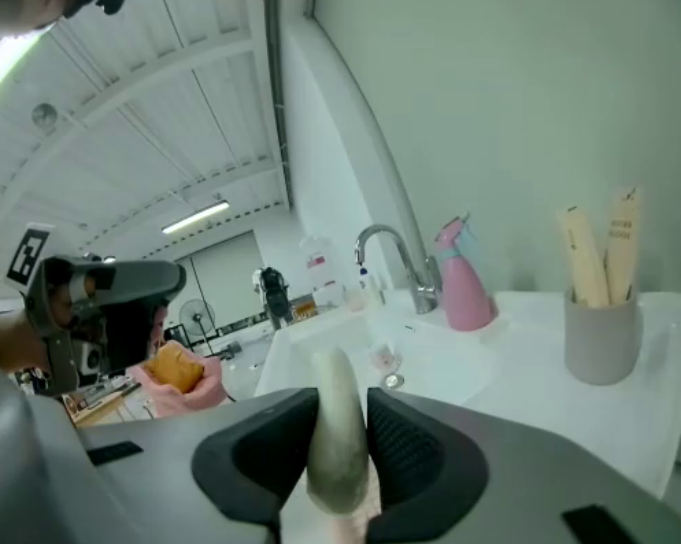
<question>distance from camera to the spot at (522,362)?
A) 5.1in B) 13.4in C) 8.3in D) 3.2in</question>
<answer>C</answer>
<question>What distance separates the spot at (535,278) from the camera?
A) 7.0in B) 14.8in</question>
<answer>B</answer>
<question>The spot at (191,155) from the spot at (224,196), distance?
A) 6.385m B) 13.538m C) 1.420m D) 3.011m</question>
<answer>C</answer>
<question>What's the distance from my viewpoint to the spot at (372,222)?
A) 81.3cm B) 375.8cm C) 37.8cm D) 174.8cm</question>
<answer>A</answer>
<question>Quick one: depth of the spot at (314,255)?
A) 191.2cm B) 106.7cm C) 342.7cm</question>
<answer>A</answer>
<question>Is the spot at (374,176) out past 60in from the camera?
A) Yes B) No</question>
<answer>B</answer>
